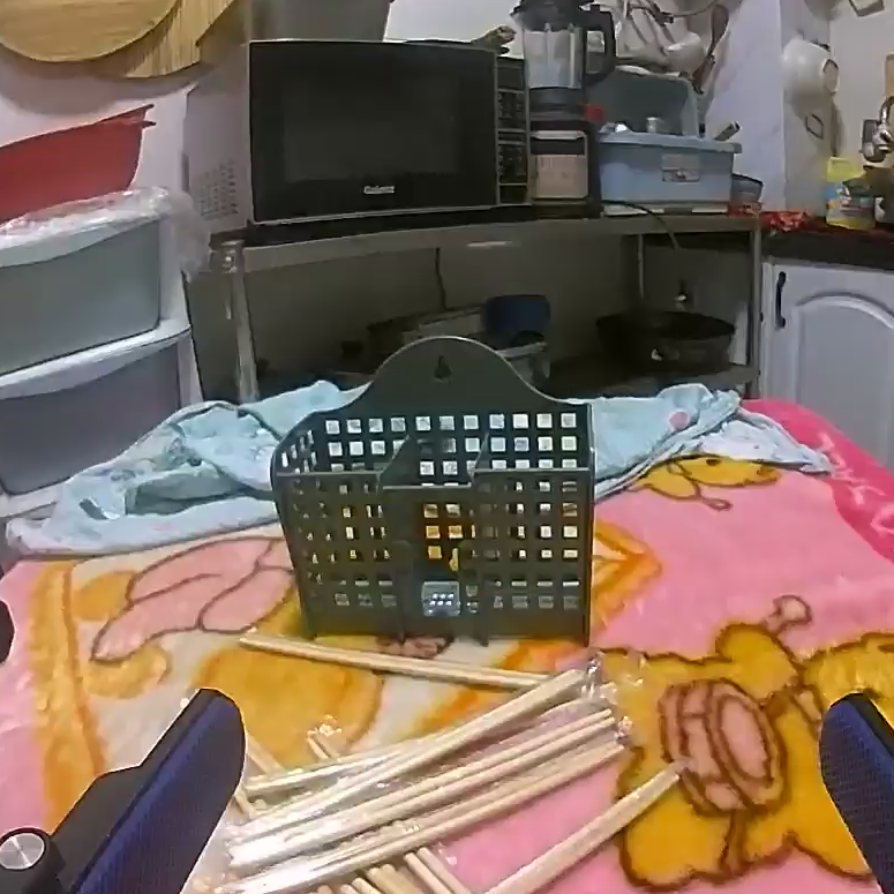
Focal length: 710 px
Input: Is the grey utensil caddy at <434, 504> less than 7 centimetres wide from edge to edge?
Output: nope
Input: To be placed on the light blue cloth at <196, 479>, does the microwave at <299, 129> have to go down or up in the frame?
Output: down
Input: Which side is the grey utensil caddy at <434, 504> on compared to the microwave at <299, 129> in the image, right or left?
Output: right
